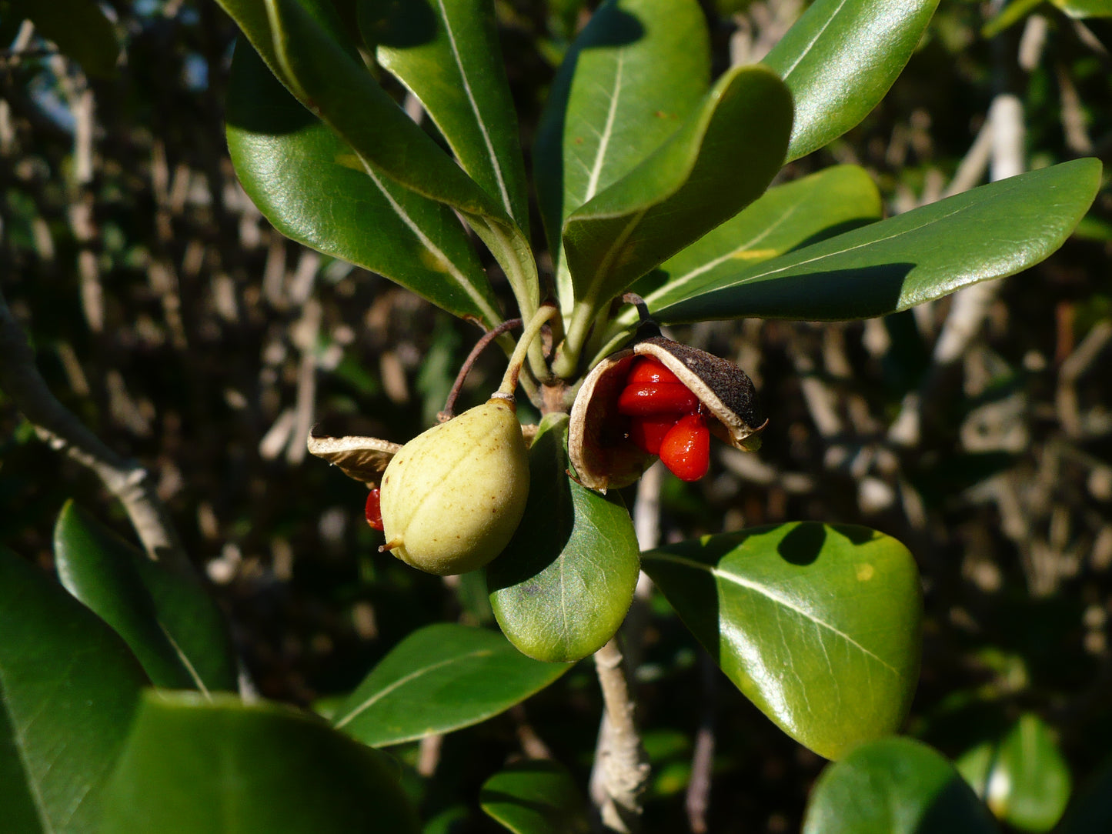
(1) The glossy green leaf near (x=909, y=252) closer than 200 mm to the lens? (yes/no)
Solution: Yes
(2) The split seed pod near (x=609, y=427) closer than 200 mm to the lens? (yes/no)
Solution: Yes
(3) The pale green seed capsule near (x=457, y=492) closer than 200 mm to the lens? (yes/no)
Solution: Yes
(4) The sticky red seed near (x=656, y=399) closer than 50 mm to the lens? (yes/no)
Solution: No
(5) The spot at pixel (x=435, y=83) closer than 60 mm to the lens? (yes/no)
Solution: No
